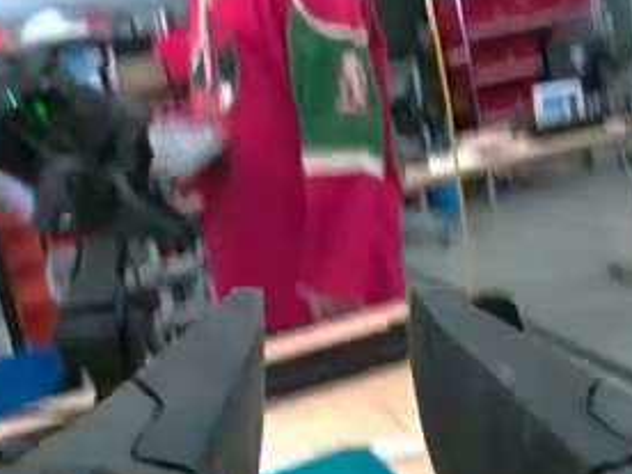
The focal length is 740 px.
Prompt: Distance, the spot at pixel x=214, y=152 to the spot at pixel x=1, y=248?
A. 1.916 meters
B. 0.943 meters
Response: A

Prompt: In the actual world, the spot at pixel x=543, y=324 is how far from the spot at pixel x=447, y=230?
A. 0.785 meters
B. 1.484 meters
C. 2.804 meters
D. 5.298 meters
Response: B

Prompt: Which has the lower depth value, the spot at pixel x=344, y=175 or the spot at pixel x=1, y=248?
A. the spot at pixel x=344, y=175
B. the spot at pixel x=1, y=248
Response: A

